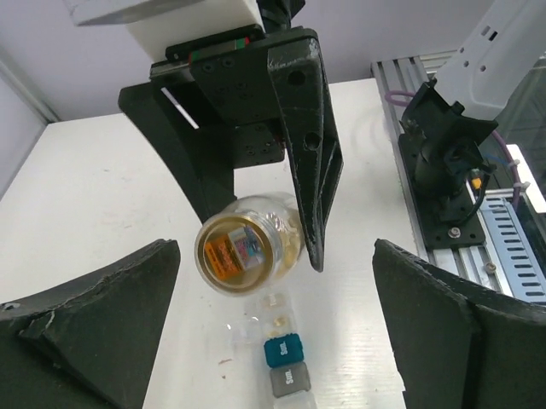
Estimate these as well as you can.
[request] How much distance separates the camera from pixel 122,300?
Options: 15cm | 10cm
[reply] 10cm
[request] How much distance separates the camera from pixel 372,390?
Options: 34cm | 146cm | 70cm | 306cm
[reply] 34cm
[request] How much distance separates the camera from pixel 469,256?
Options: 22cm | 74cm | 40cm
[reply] 40cm
